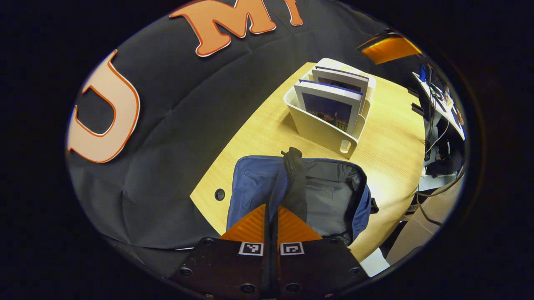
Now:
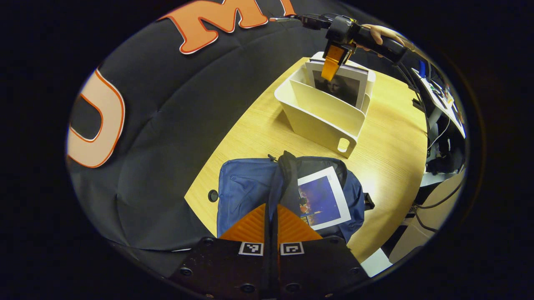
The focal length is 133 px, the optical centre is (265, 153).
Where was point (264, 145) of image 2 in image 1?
[270, 146]
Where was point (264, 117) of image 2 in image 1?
[271, 120]
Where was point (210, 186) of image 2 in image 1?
[217, 185]
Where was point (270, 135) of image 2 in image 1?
[276, 137]
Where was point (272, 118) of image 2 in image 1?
[278, 121]
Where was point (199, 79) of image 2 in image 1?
[212, 82]
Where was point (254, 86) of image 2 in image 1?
[261, 90]
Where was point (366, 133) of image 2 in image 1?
[366, 136]
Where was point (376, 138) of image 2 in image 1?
[375, 141]
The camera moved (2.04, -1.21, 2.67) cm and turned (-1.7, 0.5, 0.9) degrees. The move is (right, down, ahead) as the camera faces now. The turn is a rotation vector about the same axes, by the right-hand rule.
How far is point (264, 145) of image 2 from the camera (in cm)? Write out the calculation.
In image 1: (270, 146)
Lens distortion: small
With the camera's turn undone = (270, 146) rotated by (1.7, -0.5, -0.9) degrees = (269, 142)
Shift in x = 269 - 264 = 5 px, too small to triangulate
Depth by eye ≈ 49.0 cm
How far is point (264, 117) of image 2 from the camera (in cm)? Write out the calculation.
In image 1: (271, 120)
Lens distortion: too large to triangulate
Depth by eye ≈ 54.1 cm
